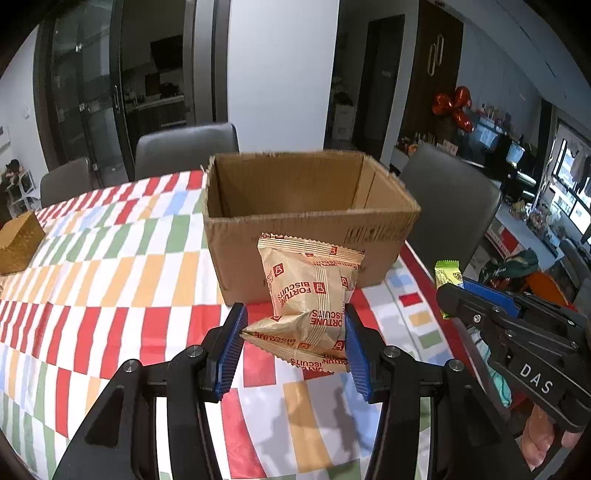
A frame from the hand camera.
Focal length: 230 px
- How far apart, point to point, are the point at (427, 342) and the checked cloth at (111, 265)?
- 53.8 cm
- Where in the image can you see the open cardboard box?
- (307, 217)
